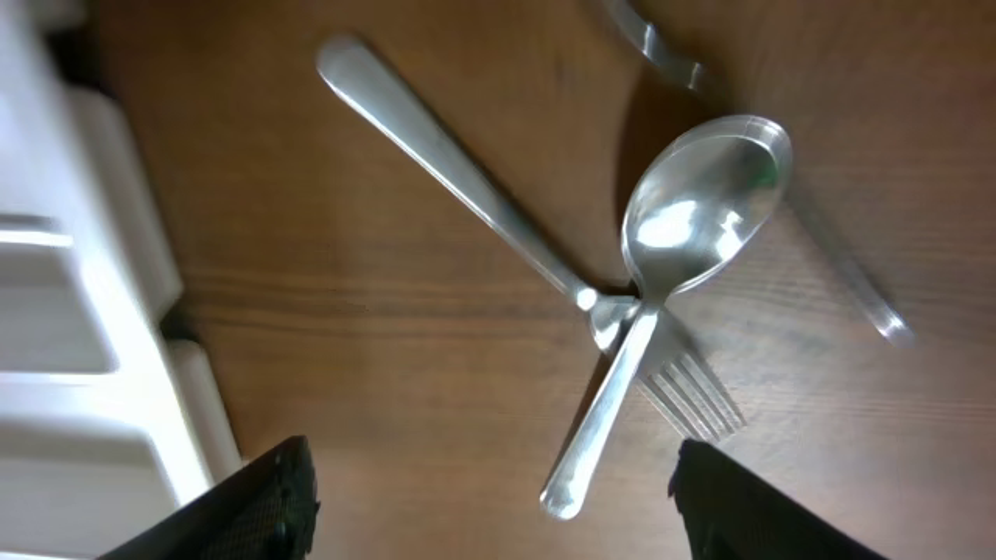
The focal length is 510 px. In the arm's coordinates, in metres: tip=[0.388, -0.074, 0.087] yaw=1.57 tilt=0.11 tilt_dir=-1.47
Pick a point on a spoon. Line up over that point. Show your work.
Spoon: pixel (710, 187)
Where the gripper would land: (523, 264)
Offset right in the image ≈ 0.058 m
Offset up in the image ≈ 0.031 m
Image right, in the arm's axes = (cos(yaw), sin(yaw)) = (cos(1.57), sin(1.57)) = (0.001, 1.000)
Image up, in the arm's axes = (-sin(yaw), cos(yaw)) = (-1.000, 0.001)
Move = offset right * image right + offset up * image up = 0.058 * (0.001, 1.000) + 0.031 * (-1.000, 0.001) = (-0.031, 0.058) m
Goal = tip + move = (0.388, -0.074) + (-0.031, 0.058) = (0.357, -0.016) m
Distance to move = sqrt((-0.031)^2 + 0.058^2) = 0.066 m
Lined up before the move (within 0.02 m)? 0.066 >= 0.02, so no
